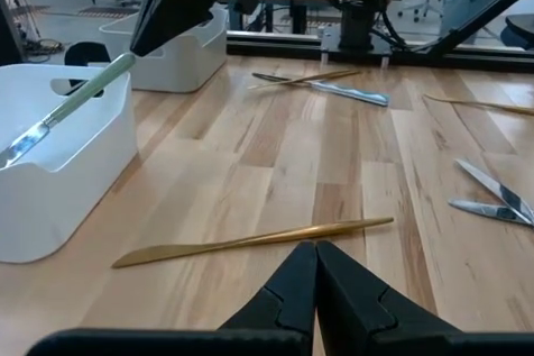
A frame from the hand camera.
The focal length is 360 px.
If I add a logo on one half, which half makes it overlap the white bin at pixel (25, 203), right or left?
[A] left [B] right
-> [A] left
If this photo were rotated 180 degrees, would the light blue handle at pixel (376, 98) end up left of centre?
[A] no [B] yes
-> [B] yes
